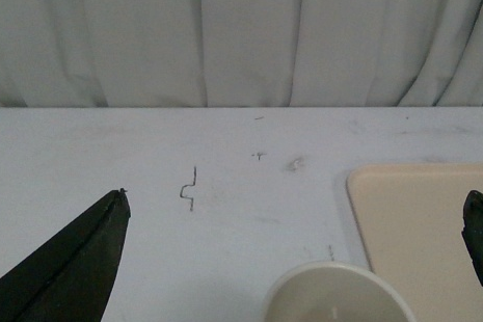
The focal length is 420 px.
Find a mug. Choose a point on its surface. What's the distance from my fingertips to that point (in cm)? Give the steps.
Where the fingertips would meet: pixel (286, 187), depth ≈ 10.2 cm
Mug: pixel (339, 306), depth ≈ 30.3 cm
Forward = object depth − fingertip depth = 30.3 − 10.2 = 20.1 cm
Right of the fingertips ≈ 5.7 cm
Down from the fingertips ≈ 13.1 cm
Straight-line distance = √(forward² + right² + down²) = √(20.1² + 5.7² + 13.1²) = 24.7 cm
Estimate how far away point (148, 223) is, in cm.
42.2
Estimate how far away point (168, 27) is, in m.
0.508
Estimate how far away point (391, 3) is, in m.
0.506
